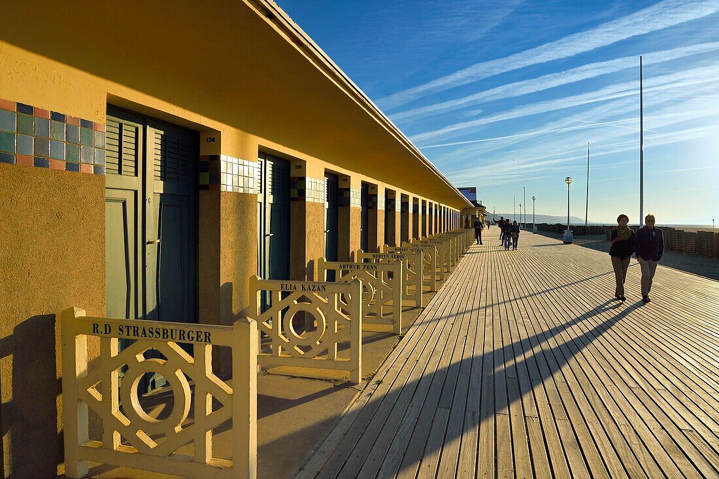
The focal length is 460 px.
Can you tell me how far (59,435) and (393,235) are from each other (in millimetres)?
11373

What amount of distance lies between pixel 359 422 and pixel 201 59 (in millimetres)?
3222

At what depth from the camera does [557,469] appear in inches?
110

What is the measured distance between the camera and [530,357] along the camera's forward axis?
5.16m

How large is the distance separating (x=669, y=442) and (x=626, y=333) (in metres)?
3.46

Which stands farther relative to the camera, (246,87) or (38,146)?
(246,87)

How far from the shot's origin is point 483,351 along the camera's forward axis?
5.34 m

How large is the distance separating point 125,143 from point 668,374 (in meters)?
5.57

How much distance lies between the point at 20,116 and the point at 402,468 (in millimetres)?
3059

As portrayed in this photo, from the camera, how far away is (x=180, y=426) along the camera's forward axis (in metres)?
2.53

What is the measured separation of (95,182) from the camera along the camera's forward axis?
311 cm

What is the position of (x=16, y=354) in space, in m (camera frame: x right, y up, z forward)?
(-1.93, -0.65, 2.57)

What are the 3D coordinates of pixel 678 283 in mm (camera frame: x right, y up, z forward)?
(8005, -1100, 11453)

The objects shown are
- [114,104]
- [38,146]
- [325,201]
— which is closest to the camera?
[38,146]

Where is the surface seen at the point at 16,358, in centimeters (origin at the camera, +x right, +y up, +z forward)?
(-193, -67, 256)

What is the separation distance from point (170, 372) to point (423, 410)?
2021 mm

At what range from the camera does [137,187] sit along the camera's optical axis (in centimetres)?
390

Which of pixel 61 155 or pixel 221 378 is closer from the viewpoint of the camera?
pixel 61 155

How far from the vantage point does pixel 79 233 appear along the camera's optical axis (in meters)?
2.97

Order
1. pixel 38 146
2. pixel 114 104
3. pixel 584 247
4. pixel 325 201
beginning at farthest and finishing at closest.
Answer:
pixel 584 247 → pixel 325 201 → pixel 114 104 → pixel 38 146

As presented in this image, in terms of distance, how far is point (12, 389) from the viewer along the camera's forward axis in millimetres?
2545

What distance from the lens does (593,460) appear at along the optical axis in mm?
2900

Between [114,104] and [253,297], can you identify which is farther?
[253,297]
